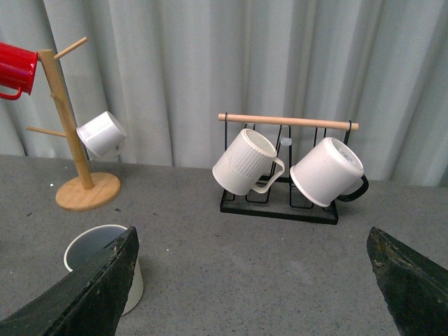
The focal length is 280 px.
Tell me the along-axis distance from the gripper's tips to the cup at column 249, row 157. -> Looks like 339 mm.
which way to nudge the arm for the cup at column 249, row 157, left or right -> Confirmed: right.
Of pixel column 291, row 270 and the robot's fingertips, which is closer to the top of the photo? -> The robot's fingertips are closer to the top edge than pixel column 291, row 270.
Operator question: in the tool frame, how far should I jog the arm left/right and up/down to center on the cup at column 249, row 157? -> Move the gripper 33 mm to the right and 143 mm down.
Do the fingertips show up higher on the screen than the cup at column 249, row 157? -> No.
